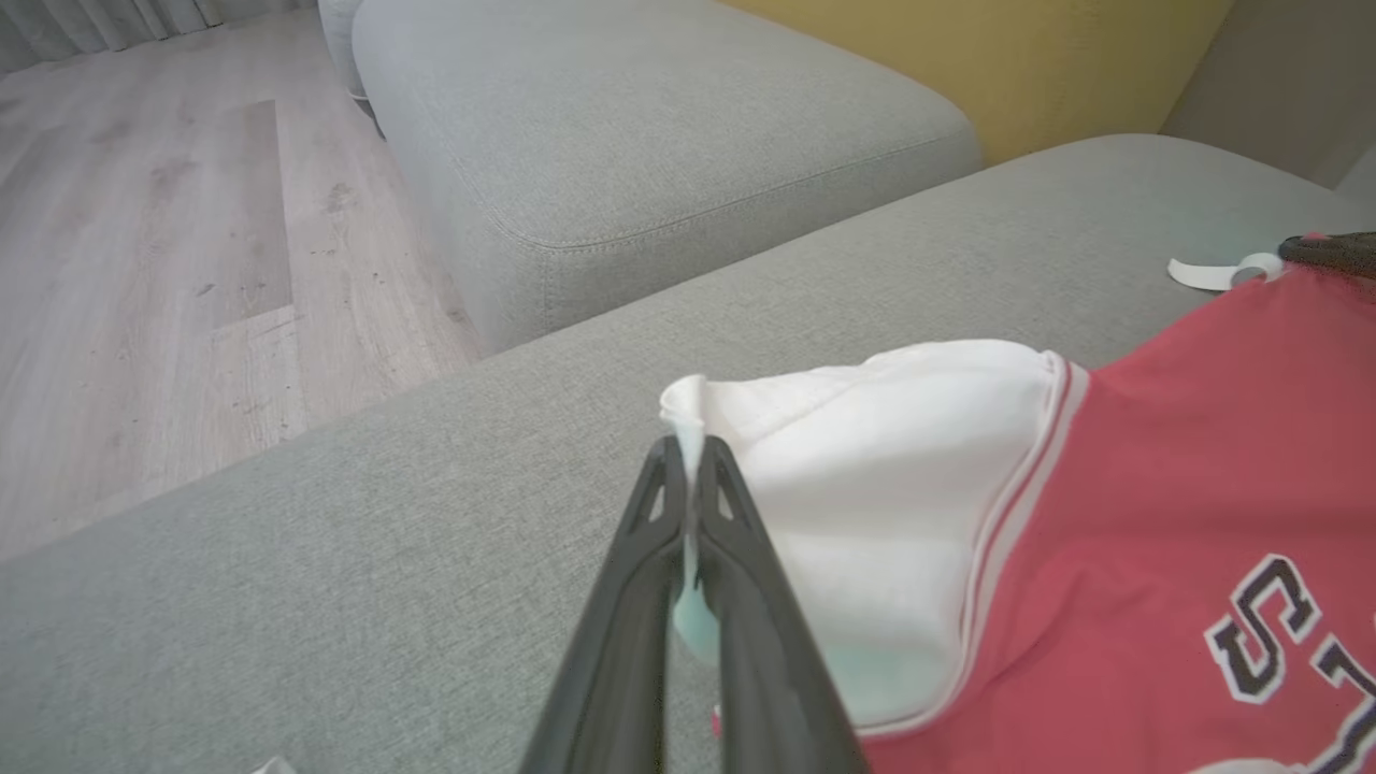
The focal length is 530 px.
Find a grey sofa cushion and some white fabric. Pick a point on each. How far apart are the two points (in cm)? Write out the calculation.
Grey sofa cushion: pixel (313, 614), depth ≈ 18.0 cm
White fabric: pixel (882, 447), depth ≈ 13.2 cm
Offset across the image ≈ 19.1 cm
Depth offset = 18.0 - 13.2 = 4.8 cm
Total distance = sqrt(offset across the image^2 + depth offset^2) = sqrt(19.1^2 + 4.8^2) = 19.7 cm
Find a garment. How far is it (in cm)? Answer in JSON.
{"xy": [1148, 635], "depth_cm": 15.8}
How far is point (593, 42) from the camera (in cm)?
62.4
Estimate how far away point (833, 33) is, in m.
0.738
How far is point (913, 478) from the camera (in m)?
0.134
